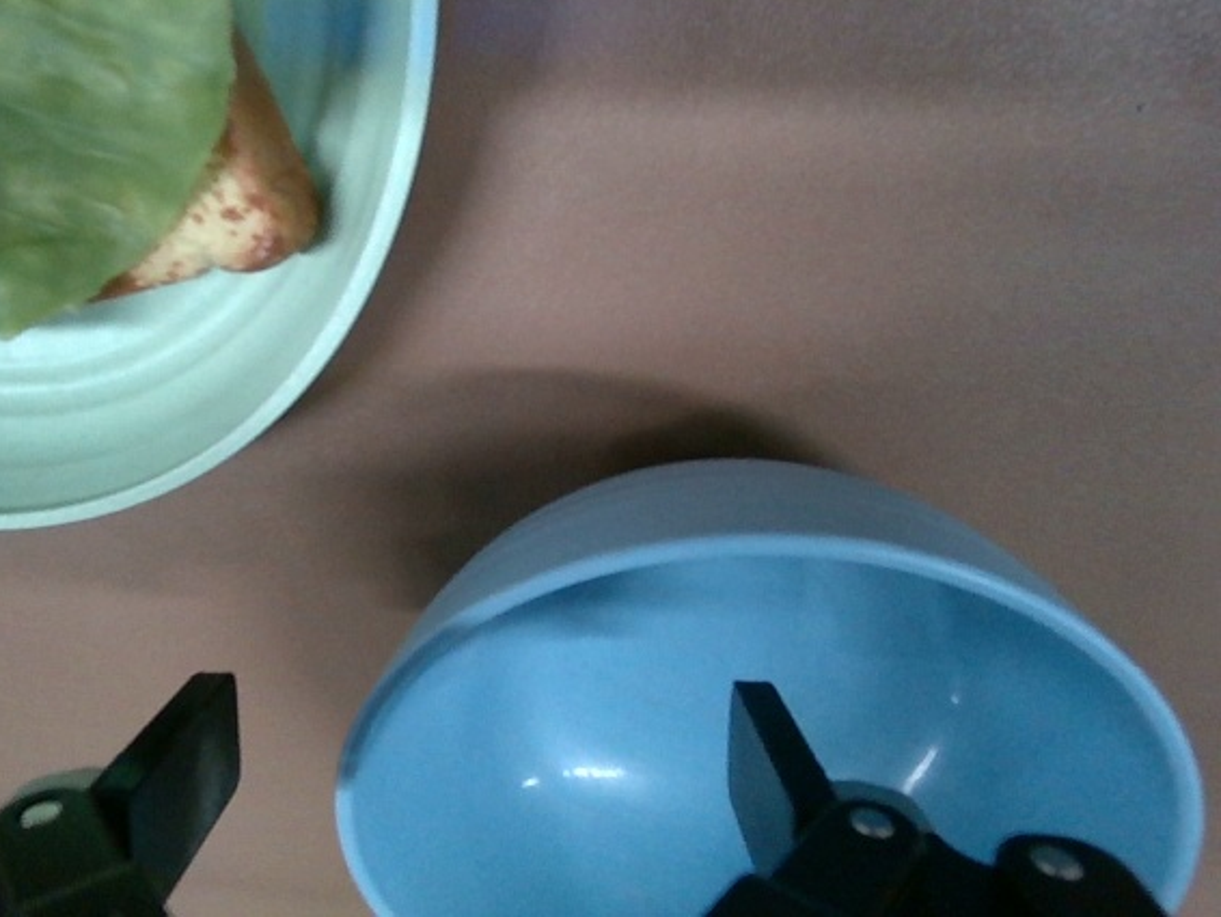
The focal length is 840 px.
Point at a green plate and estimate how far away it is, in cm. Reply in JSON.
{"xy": [78, 419], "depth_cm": 16.0}
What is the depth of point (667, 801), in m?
0.185
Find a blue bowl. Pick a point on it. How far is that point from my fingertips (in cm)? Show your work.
Where the fingertips would meet: at (485, 724), depth ≈ 16.4 cm
Blue bowl: at (533, 771), depth ≈ 18.0 cm
Ahead = object depth − fingertip depth = 18.0 − 16.4 = 1.6 cm
Right of the fingertips ≈ 1.0 cm
Down from the fingertips ≈ 1.6 cm
Total distance = √(ahead² + right² + down²) = √(1.6² + 1.0² + 1.6²) = 2.5 cm
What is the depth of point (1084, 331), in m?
0.145
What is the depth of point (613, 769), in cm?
18.5
